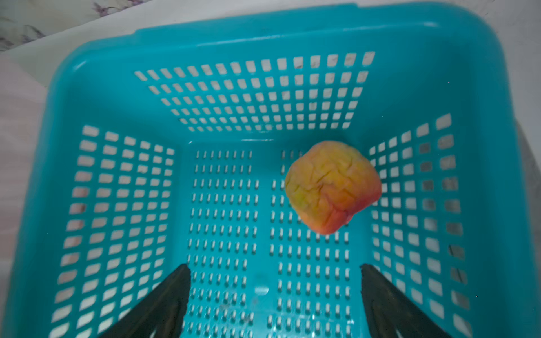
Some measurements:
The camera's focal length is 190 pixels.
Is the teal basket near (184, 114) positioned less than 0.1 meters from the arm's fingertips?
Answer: No
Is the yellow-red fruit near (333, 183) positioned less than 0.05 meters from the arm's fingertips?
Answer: No
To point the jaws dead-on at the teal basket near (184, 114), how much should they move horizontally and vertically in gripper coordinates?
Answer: Left by 0.085 meters, then up by 0.050 meters
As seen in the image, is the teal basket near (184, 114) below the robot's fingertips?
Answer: No
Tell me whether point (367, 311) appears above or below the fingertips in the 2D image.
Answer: Below
